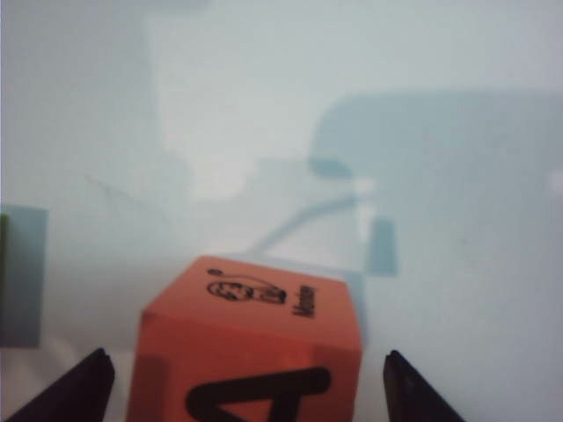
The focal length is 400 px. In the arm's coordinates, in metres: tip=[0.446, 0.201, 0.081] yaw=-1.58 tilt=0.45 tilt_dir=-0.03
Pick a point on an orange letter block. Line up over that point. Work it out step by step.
Orange letter block: pixel (251, 352)
Going straight down, the gripper lands at: (249, 365)
Error right in the picture ≈ 0.002 m
Error up in the picture ≈ 0.009 m
Picture right, in the arm's axes = (cos(yaw), sin(yaw)) = (cos(-1.58), sin(-1.58)) = (-0.009, -1.000)
Picture up, in the arm's axes = (-sin(yaw), cos(yaw)) = (1.000, -0.009)
Move = error right × picture right + error up × picture up = 0.002 × (-0.009, -1.000) + 0.009 × (1.000, -0.009) = (0.009, -0.002) m
Goal = tip + move = (0.446, 0.201) + (0.009, -0.002) = (0.455, 0.199) m
Distance to move = √(0.009² + (-0.002)²) = 0.009 m
Lined up before the move (within 0.02 m)? 0.009 < 0.02, so yes
